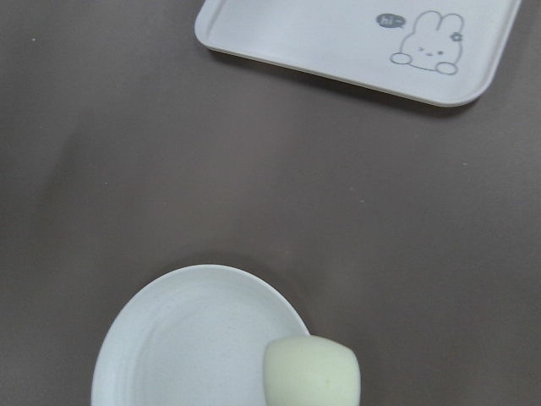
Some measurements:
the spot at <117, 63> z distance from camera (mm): 468
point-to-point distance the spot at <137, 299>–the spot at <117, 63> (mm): 289
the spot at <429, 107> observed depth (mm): 346
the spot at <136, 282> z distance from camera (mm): 377
